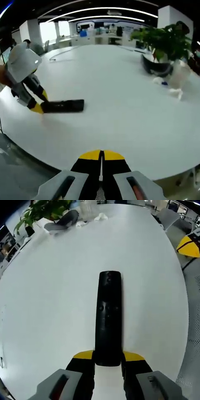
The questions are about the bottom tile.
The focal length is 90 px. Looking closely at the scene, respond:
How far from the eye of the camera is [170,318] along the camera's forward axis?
0.12m

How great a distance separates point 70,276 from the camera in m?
0.17

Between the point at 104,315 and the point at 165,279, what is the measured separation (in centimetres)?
14.7

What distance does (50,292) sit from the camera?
0.553 ft

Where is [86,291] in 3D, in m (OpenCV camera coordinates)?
(-0.025, -0.016, 0.156)

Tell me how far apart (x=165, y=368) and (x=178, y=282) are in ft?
0.60

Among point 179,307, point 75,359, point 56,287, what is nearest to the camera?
point 75,359

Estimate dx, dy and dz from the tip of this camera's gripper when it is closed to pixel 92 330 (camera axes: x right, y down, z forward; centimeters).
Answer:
(-2.4, -1.3, 1.2)

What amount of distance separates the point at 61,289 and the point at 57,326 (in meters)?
0.07

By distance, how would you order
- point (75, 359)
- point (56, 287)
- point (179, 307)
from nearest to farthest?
point (75, 359)
point (179, 307)
point (56, 287)

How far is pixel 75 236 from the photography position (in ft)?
0.79

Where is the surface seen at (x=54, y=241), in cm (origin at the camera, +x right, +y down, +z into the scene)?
(-18.8, -23.4, 25.8)

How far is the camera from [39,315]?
15.5cm

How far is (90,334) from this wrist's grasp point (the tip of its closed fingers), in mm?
30

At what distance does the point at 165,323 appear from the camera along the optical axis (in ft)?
0.38

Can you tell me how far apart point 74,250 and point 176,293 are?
264 mm

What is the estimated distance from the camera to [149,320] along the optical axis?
0.12 m

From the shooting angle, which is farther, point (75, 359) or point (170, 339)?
point (170, 339)

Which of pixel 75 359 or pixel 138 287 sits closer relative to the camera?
pixel 75 359

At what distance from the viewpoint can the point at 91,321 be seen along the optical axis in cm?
13.6

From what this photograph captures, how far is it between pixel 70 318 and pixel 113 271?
10.4cm

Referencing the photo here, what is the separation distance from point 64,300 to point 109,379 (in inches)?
6.35

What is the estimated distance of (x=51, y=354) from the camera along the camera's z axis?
0.411 ft

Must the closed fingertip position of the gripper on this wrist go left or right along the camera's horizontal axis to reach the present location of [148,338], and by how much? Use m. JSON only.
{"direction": "right", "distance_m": 0.064}

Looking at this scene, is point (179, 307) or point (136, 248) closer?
point (179, 307)

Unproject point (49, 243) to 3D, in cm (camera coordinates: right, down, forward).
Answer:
(-21.2, -23.0, 26.0)

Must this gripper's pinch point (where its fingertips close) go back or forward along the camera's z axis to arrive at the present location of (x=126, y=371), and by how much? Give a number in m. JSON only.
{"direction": "back", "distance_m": 0.066}
